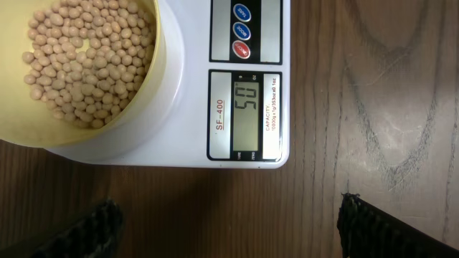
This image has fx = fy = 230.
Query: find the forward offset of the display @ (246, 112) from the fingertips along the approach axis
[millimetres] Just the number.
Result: 92
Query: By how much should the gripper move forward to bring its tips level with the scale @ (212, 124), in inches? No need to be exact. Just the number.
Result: 3
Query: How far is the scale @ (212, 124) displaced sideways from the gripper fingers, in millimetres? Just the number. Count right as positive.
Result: -13
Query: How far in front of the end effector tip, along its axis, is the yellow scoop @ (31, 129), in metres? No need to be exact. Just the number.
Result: 0.04
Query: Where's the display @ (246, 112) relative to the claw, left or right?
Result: right
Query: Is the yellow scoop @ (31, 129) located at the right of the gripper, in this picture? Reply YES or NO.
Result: NO
